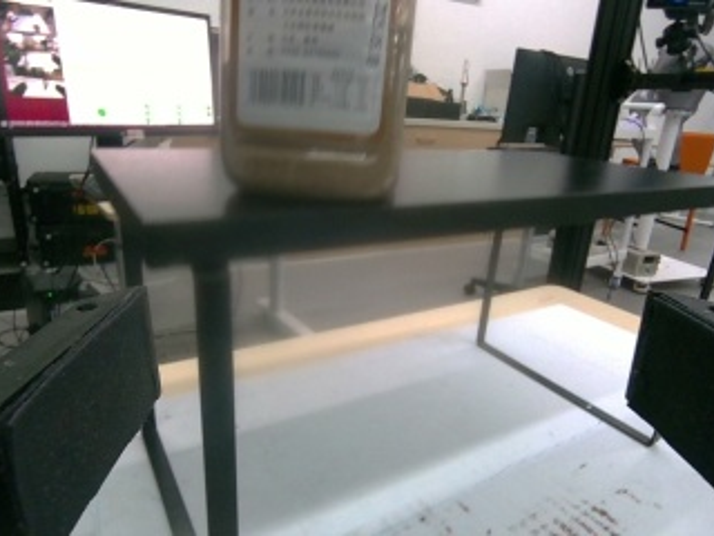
Give me the range from the camera to the jar. Measure in cm. Don't guess: give "absent" if it isn't shown.
=> 16.5 centimetres.
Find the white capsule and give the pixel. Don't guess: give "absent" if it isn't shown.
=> absent
From the camera, how far is pixel (293, 461) in cm?
=> 35.5 centimetres.
